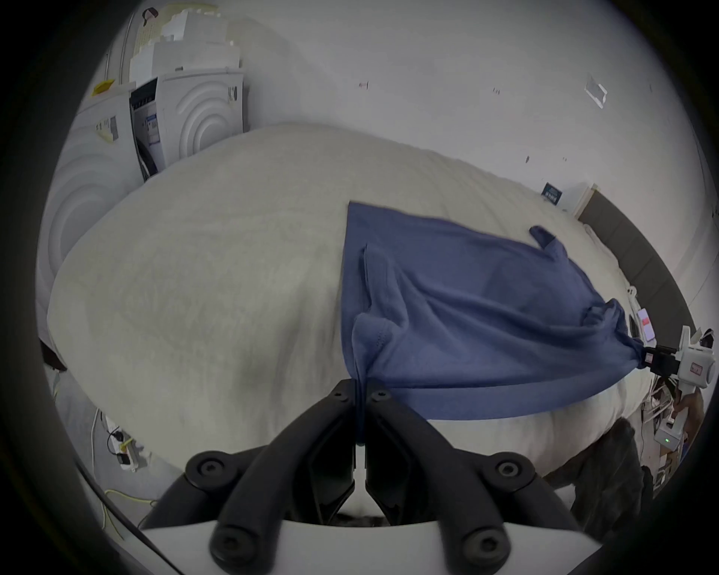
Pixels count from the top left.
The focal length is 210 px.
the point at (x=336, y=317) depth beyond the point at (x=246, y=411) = 0.066 metres
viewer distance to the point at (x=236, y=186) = 0.316 metres
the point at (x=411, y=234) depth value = 0.280 metres
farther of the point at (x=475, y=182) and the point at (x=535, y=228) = the point at (x=475, y=182)
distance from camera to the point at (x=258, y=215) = 0.269 metres
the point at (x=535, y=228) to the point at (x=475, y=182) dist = 0.276 metres
